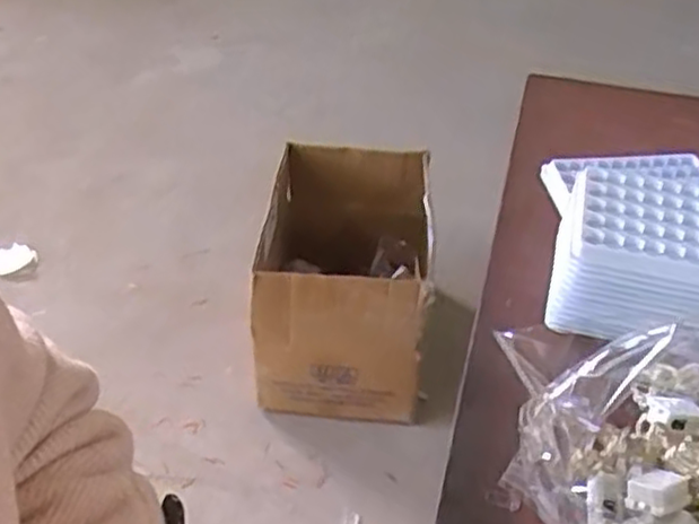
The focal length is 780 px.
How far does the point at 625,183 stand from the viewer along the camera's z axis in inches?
20.31

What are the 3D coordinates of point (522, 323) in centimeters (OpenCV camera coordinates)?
(11.3, 4.0, 51.2)

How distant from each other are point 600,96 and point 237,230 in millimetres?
1084

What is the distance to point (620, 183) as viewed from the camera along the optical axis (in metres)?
0.515

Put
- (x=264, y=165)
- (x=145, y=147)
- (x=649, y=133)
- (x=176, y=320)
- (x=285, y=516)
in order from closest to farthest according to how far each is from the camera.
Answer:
(x=649, y=133) → (x=285, y=516) → (x=176, y=320) → (x=264, y=165) → (x=145, y=147)

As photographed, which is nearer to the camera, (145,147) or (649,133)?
(649,133)

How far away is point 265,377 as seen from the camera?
129.8 centimetres

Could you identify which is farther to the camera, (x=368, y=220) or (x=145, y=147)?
(x=145, y=147)

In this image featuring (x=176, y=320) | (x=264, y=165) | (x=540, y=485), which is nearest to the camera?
(x=540, y=485)

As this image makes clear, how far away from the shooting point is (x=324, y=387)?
1265mm

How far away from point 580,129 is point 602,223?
0.853ft

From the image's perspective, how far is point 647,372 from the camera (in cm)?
44.8

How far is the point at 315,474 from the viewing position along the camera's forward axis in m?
1.243

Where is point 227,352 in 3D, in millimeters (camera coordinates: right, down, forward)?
(-224, 167, 1431)

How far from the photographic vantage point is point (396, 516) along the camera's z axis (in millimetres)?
1198

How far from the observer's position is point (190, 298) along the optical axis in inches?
62.06

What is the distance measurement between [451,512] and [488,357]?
0.109m

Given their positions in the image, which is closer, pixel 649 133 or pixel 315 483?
pixel 649 133

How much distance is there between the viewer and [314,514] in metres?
1.200

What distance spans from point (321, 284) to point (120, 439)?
2.632 feet

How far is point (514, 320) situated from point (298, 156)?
109.2 cm

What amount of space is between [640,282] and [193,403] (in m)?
1.037

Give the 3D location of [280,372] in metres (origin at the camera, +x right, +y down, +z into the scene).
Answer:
(-0.113, 0.180, 1.272)
